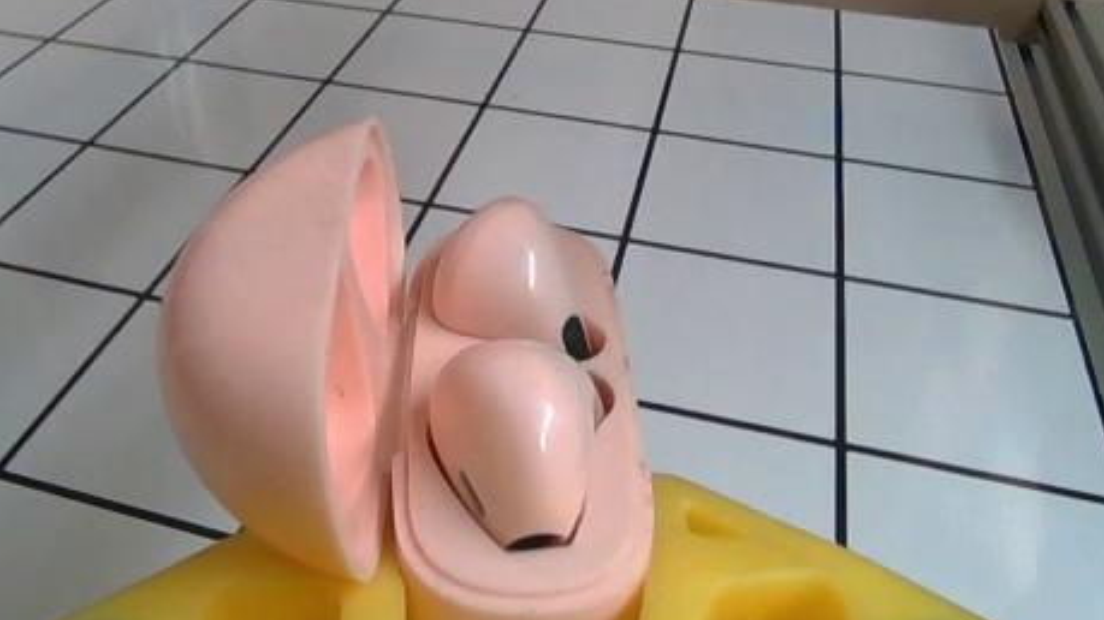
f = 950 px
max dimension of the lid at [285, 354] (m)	0.03
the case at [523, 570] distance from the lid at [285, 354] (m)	0.02
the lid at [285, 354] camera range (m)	0.07
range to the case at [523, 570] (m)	0.07
